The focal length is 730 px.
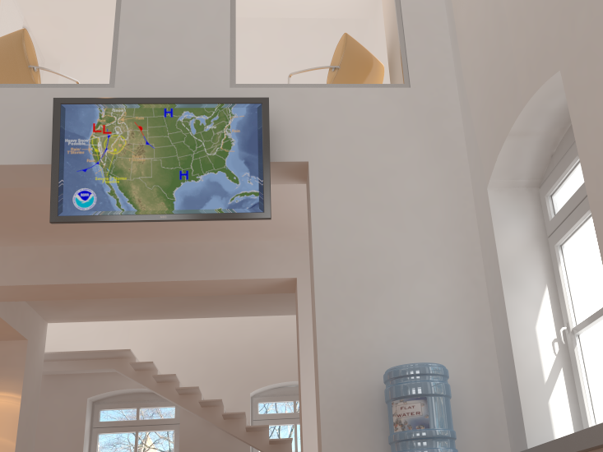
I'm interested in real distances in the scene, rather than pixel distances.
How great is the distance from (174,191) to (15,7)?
1989mm

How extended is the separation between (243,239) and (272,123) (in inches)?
95.4

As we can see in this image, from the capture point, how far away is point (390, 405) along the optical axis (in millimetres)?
4076

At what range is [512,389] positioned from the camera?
4.23 metres

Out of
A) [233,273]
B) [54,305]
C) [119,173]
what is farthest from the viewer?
[54,305]

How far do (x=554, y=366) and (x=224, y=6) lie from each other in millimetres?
3464

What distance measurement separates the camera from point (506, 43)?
165 inches

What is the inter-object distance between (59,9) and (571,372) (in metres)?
4.33

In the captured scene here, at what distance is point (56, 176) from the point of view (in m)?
4.72

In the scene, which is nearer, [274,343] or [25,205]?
[25,205]

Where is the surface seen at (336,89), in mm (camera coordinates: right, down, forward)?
(250, -989, 5238)

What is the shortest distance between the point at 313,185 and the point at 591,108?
2184 mm

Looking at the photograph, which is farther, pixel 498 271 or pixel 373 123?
pixel 373 123

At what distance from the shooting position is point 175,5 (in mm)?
5469

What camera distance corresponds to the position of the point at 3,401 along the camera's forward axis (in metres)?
8.68

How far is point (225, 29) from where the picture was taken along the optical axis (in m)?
5.40

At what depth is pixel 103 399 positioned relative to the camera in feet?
35.9

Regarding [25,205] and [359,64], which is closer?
[359,64]

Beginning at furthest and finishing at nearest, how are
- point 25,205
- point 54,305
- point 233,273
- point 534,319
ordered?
point 54,305, point 233,273, point 25,205, point 534,319

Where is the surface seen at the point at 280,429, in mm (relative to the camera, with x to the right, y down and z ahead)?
(-344, 3470, 12564)

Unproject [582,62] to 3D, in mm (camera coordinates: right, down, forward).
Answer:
(1255, -729, 3178)

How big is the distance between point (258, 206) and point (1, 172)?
1764 mm

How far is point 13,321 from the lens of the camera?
27.8 ft
